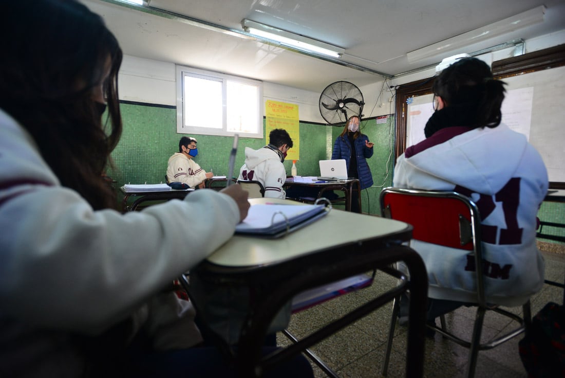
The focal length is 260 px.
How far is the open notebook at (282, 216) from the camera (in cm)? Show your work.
Edges: (241, 222), (325, 216)
True size ≈ 17.6 cm
Size in the image = √((325 − 241)² + (222 − 216)²) = 84 px
Distance from the camera = focal length × true size ÷ size in the image = 260 × 17.6 ÷ 84 = 54.5 cm
